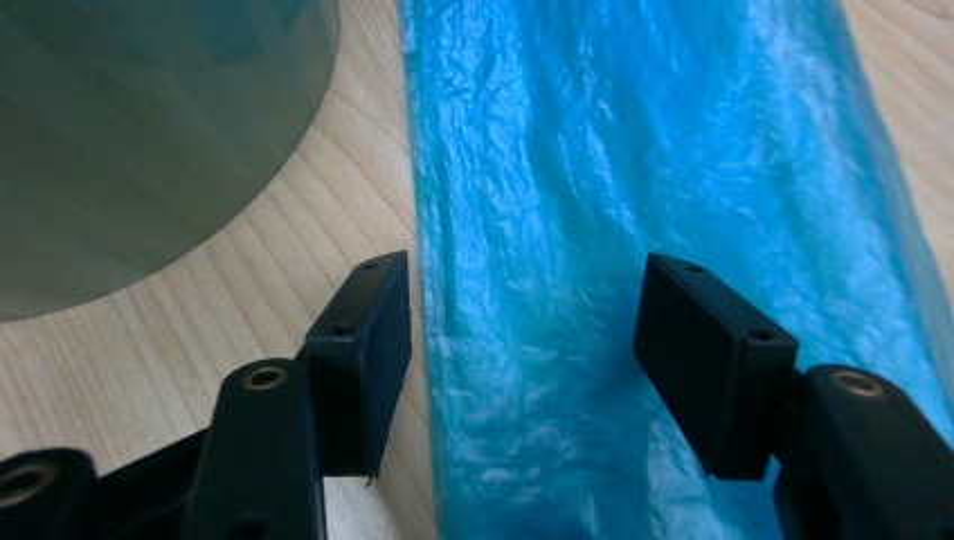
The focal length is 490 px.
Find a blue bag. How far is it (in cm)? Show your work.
Location: (631, 203)
Opposite edges: (421, 270), (937, 270)
Size in pixels = 937 - 421 = 516 px
Physical size ≈ 12.8 cm
Distance = focal length · physical size / size in pixels = 490 · 12.8 / 516 = 12.2 cm
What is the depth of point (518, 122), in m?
0.13
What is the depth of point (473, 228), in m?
0.12
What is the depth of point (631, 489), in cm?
10.4
